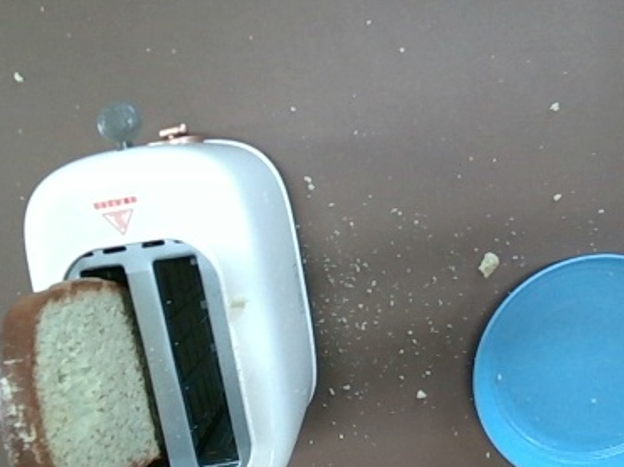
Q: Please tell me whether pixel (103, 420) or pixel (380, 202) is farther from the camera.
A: Pixel (380, 202)
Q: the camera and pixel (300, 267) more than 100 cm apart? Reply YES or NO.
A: NO
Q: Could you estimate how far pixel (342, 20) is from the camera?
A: Roughly 50.0 cm
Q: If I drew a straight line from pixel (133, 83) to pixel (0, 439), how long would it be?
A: Roughly 32.3 cm
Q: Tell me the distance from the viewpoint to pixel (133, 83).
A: Roughly 52.1 cm
